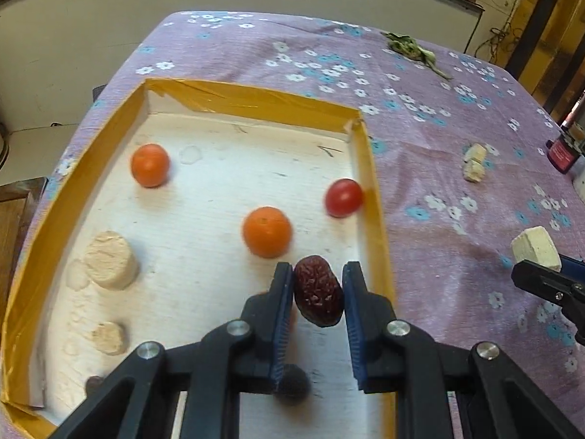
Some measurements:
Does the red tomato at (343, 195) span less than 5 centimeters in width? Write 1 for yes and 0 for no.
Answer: 1
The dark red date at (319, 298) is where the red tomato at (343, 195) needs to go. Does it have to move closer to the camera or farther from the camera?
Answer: closer
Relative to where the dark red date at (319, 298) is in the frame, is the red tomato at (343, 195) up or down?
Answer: up
